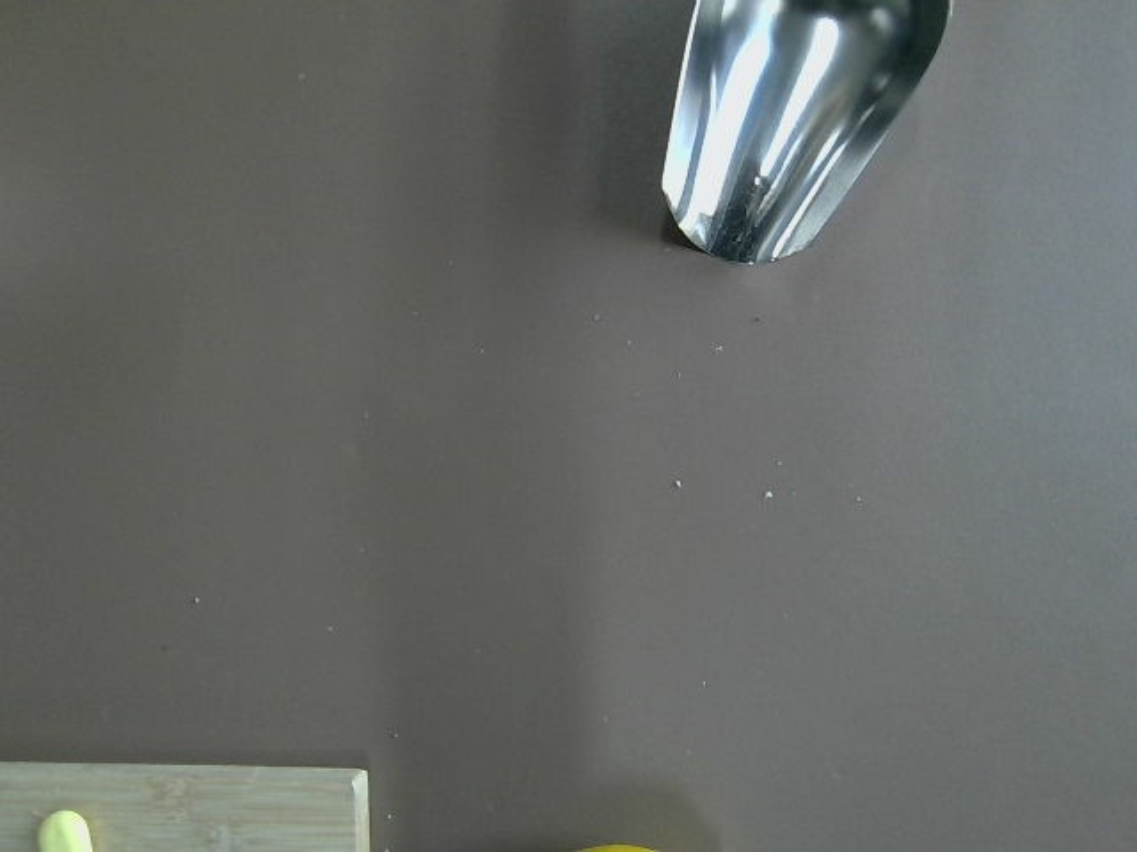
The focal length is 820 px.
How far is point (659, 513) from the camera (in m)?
0.367
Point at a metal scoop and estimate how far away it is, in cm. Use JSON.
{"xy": [795, 87], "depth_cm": 34.2}
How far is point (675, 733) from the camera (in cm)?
36.4
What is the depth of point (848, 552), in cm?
35.9
